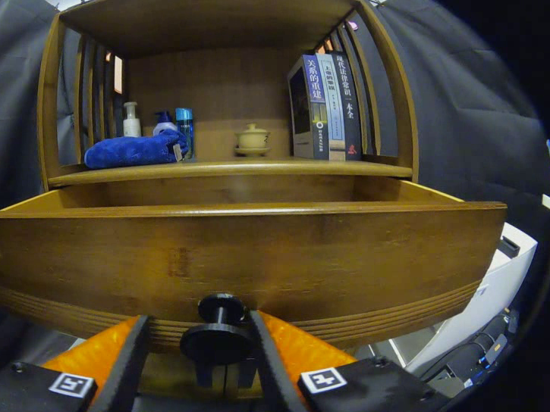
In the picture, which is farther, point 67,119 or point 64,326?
point 67,119

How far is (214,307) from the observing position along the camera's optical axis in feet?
0.447

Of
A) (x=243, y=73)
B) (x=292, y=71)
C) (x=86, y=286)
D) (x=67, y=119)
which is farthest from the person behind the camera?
(x=67, y=119)

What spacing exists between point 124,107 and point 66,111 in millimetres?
691

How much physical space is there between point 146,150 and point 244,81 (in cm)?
39.8

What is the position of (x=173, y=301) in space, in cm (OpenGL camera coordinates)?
(-6.1, -7.0, -13.6)

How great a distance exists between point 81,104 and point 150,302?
1.477ft

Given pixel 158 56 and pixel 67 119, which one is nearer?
pixel 158 56

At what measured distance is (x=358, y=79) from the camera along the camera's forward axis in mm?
438

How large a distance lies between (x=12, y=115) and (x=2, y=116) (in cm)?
5.5

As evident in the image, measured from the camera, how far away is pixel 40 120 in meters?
0.226

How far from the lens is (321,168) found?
0.321 meters

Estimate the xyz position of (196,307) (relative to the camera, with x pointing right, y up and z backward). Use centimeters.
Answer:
(-4.7, -7.4, -14.0)

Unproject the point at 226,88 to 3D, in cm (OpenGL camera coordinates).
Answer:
(-10.7, 36.8, -60.2)

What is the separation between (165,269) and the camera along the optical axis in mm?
129

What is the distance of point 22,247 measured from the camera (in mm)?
108

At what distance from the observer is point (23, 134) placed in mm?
562

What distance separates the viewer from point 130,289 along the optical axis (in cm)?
13.0

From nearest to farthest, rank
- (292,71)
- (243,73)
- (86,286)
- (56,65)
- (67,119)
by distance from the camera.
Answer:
(86,286) → (56,65) → (292,71) → (243,73) → (67,119)

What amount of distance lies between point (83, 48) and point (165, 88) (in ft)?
0.935

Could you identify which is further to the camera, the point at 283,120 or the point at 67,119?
the point at 67,119

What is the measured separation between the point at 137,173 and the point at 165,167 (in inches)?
1.53

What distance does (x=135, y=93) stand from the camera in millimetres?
554
